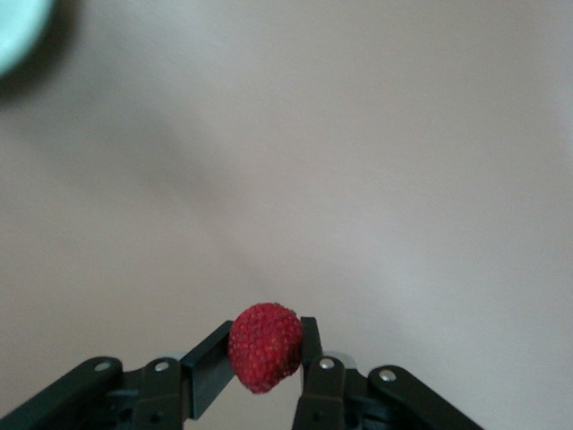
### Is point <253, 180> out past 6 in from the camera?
yes

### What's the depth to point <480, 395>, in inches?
approx. 13.5 in

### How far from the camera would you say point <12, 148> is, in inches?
approx. 11.0 in

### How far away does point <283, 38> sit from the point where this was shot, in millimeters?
approx. 279 mm

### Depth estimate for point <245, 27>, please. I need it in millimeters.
approx. 276 mm

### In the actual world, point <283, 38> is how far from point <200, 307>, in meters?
approx. 0.239 m

